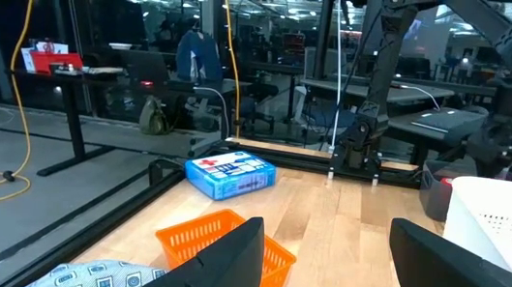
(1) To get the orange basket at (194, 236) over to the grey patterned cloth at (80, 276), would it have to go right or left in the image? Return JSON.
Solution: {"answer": "left"}
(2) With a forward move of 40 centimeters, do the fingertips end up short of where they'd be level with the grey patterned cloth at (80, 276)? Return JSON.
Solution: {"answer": false}
